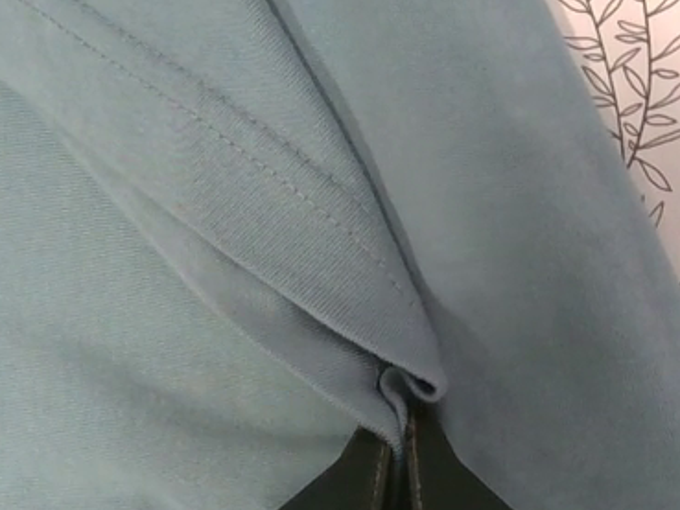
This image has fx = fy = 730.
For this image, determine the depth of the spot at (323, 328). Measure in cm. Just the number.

14.5

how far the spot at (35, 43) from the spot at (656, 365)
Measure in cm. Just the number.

14.0

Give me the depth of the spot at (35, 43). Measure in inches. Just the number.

6.3

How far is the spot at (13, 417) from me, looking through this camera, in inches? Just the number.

6.7

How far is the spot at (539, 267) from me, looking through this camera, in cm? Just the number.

13.3

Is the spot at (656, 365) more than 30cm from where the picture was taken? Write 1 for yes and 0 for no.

0

